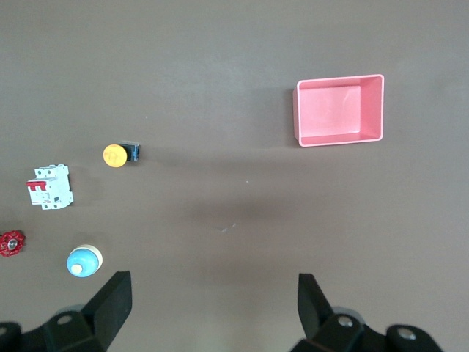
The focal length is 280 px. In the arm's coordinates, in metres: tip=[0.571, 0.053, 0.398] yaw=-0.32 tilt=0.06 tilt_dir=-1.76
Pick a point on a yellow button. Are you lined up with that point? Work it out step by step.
Yellow button: at (114, 154)
Going straight down, the gripper lands at: (227, 171)
Error right in the image ≈ -0.185 m
Error up in the image ≈ 0.044 m
Image right, in the arm's axes = (cos(yaw), sin(yaw)) = (cos(-0.32), sin(-0.32)) = (0.949, -0.315)
Image up, in the arm's axes = (-sin(yaw), cos(yaw)) = (0.315, 0.949)
Move = error right * image right + error up * image up = -0.185 * (0.949, -0.315) + 0.044 * (0.315, 0.949) = (-0.162, 0.100) m
New position = tip + move = (0.571, 0.053) + (-0.162, 0.100) = (0.409, 0.153) m
Length of the move = sqrt((-0.162)^2 + 0.100^2) = 0.190 m
Lined up (within 0.02 m)? 0.190 >= 0.02, so no
